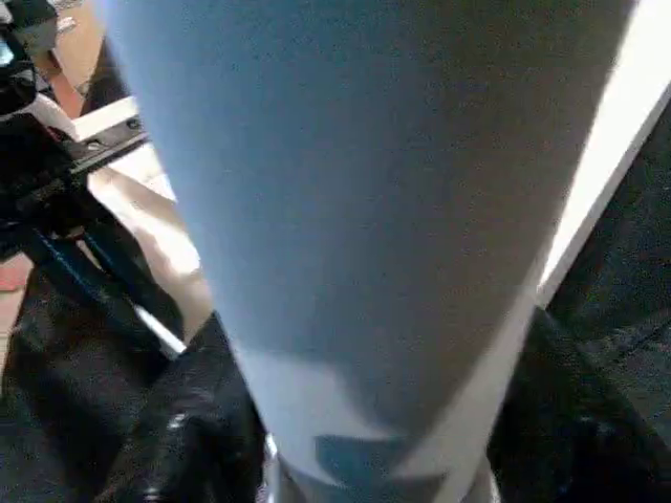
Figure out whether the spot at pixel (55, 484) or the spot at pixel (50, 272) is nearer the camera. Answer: spot at pixel (55, 484)
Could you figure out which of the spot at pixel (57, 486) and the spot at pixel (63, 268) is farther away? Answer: spot at pixel (63, 268)
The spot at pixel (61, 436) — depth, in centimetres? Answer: 16.2
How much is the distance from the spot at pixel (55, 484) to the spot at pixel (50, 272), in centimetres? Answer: 9.3
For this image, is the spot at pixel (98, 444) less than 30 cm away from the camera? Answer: yes
